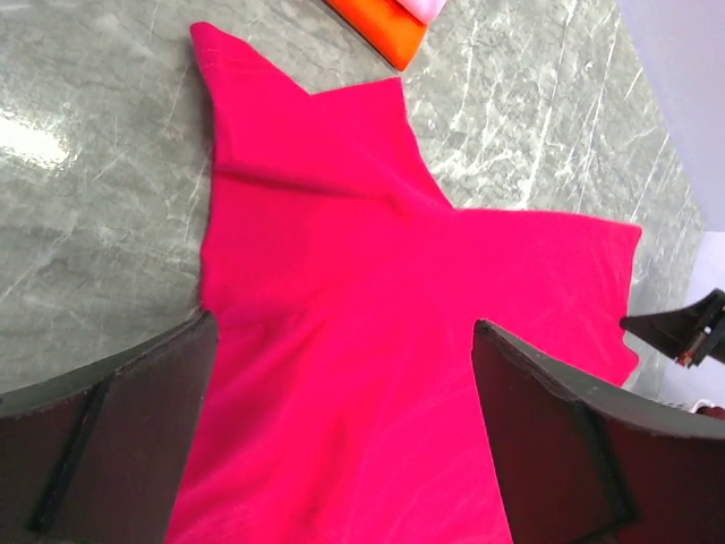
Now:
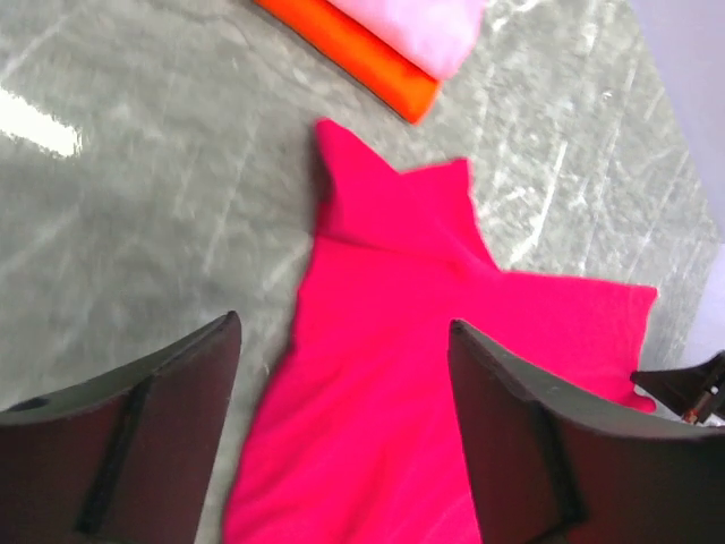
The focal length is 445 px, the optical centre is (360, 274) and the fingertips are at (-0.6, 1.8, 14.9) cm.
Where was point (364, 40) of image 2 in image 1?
out of view
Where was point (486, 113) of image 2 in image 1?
[471, 70]
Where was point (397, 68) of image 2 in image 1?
[384, 8]
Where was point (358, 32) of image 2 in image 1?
out of view
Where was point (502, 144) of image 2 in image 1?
[488, 103]
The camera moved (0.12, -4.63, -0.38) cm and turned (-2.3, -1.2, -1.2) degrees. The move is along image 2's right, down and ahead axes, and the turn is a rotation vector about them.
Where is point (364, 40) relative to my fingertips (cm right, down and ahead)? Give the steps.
Same point in image 1: out of view, so can't triangulate
Depth ~ 22.8 cm
Right of the camera = (x - centre x) * depth / focal length = (364 - 360) * 22.8 / 445 = 0.2 cm
Down from the camera = (y - centre y) * depth / focal length = (40 - 274) * 22.8 / 445 = -12.0 cm
Offset = (right, down, depth) - fingertips = (0.2, -12.0, 22.8) - (-0.6, 1.8, 14.9) = (0.8, -13.8, 7.9) cm
Between the fingers? no
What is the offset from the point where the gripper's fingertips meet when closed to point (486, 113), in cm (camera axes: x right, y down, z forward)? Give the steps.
Same point in image 1: (471, 70)
Lens distortion: small
With the camera's turn undone = (471, 70) rotated by (2.3, 1.2, 1.2) degrees = (488, 49)
Shift in y = 49 - 113 = -64 px
Pixels from centre = 49 - 274 = -225 px
Depth = (focal length * move down - pixels from centre * move ahead) / shift = (445 * (-4.63) - (-225) * (-0.38)) / (-64) = (-2060.35 - 85.5) / (-64) = -2145.85 / (-64) = 33.5 cm
Right of the camera = (x - centre x) * depth / focal length = (486 - 360) * 33.5 / 445 = 9.5 cm
Down from the camera = (y - centre y) * depth / focal length = (113 - 274) * 33.5 / 445 = -12.1 cm
Offset = (right, down, depth) - fingertips = (9.5, -12.1, 33.5) - (-0.6, 1.8, 14.9) = (10.1, -13.9, 18.6) cm
Between the fingers? no
